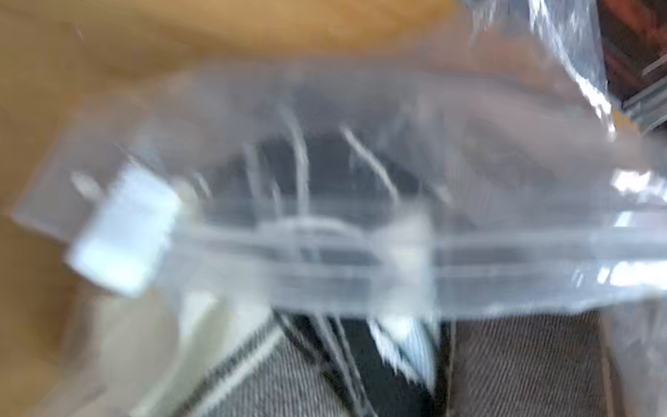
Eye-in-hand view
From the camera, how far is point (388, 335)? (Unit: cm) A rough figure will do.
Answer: Estimated at 23 centimetres.
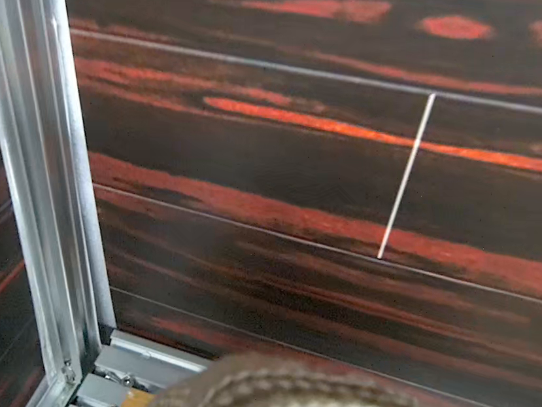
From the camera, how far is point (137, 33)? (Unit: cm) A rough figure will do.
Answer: Estimated at 25 centimetres.
